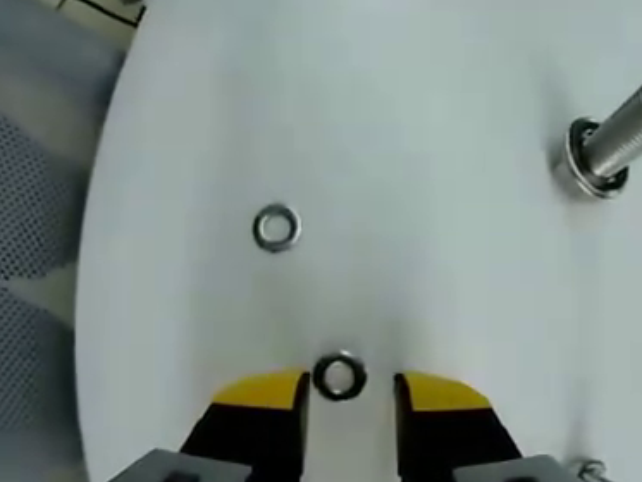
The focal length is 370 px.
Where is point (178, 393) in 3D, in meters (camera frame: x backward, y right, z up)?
(-0.129, -0.057, -0.061)

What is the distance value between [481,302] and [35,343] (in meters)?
0.201

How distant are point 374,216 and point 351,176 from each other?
0.060 ft

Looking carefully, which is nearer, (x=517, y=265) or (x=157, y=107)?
(x=517, y=265)

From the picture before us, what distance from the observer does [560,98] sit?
14.1 centimetres

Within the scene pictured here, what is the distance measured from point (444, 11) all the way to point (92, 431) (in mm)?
272

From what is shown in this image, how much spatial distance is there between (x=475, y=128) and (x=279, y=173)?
8.5 centimetres

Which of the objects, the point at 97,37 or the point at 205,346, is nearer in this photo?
the point at 205,346

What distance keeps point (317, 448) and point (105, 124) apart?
181mm

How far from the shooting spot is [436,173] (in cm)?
13.8

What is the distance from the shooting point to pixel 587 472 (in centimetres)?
9.8

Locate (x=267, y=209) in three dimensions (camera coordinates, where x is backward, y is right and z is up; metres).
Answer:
(-0.141, -0.021, 0.012)

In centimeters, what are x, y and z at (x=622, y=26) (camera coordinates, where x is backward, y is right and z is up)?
(-14.8, 20.0, 13.9)

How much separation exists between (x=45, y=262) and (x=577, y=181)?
242mm

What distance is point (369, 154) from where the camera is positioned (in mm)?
143

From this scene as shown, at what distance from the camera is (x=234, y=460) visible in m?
0.067

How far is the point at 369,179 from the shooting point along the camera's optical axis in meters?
0.140

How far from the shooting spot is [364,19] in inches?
6.28

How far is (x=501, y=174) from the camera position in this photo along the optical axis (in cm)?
13.6

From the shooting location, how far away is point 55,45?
0.140 metres
